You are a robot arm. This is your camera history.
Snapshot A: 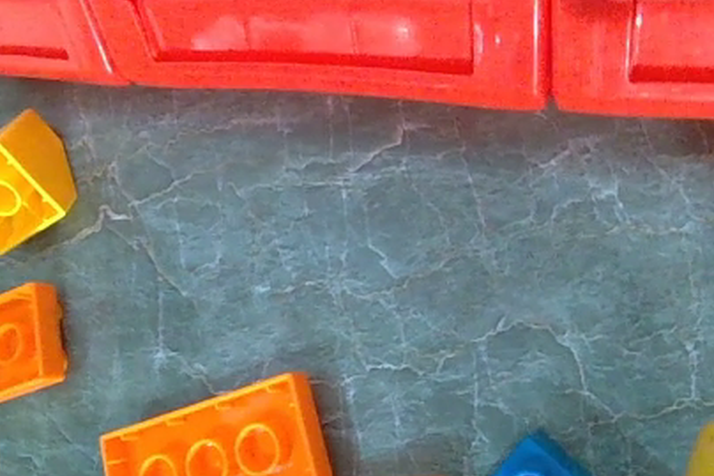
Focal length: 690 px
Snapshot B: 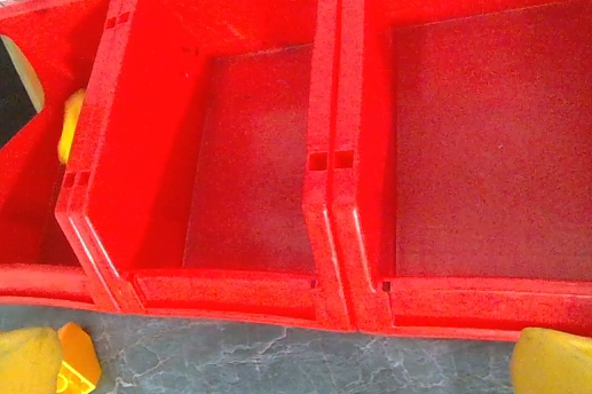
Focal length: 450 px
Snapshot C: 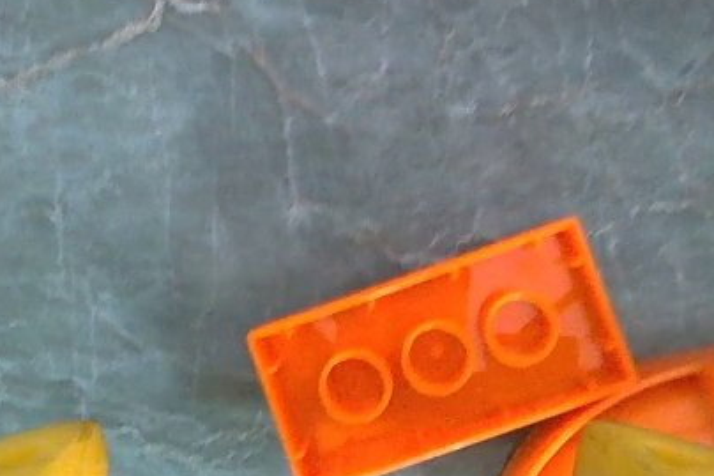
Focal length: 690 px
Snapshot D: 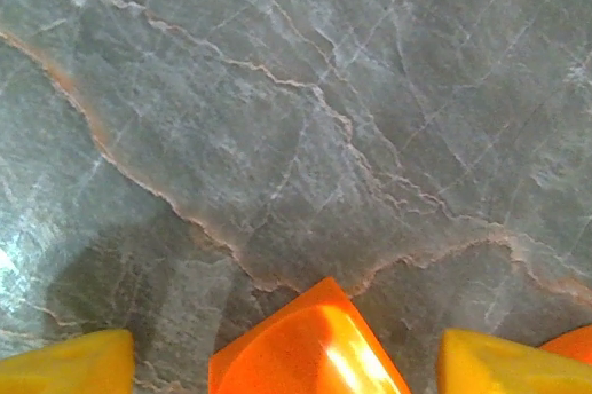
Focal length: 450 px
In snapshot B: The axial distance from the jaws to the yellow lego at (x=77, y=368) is 10.7 cm.
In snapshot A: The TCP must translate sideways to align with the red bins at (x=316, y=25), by 0.6 cm to the left.
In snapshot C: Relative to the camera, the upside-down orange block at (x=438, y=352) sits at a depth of 12.7 cm.
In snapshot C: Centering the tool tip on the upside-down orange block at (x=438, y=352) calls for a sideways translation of 1.8 cm to the right.
